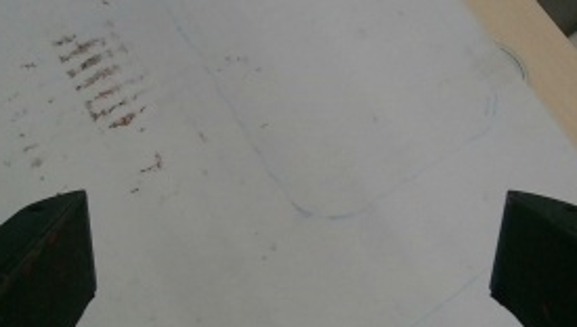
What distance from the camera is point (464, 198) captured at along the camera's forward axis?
301 mm

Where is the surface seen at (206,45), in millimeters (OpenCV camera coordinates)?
(-54, -77, 297)

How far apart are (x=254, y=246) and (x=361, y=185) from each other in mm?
78

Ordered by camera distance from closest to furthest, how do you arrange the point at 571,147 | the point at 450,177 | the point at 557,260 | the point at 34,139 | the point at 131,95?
1. the point at 557,260
2. the point at 34,139
3. the point at 131,95
4. the point at 450,177
5. the point at 571,147

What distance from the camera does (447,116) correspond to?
321 millimetres

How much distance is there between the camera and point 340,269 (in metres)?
0.27

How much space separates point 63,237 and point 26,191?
0.19 meters

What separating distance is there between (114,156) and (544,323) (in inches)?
9.02

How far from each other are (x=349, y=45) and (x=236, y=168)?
123mm

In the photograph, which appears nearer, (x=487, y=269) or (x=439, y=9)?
(x=487, y=269)

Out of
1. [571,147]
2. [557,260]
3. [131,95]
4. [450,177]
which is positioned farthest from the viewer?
[571,147]

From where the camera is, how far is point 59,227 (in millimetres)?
77

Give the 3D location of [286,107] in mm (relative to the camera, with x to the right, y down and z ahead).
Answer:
(-2, -35, 295)

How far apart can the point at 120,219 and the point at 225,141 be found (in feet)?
0.25

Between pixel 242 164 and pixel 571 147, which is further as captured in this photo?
pixel 571 147

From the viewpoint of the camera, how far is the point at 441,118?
319mm

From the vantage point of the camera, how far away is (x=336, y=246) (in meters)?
0.27

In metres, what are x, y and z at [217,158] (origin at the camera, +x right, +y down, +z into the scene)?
(-0.043, -0.003, 0.272)

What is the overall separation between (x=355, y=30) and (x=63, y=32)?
0.19 m

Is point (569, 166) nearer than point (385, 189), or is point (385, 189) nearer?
point (385, 189)

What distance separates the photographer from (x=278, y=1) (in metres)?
0.32

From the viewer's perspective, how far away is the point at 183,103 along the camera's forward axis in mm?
279

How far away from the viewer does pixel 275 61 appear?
0.30 m
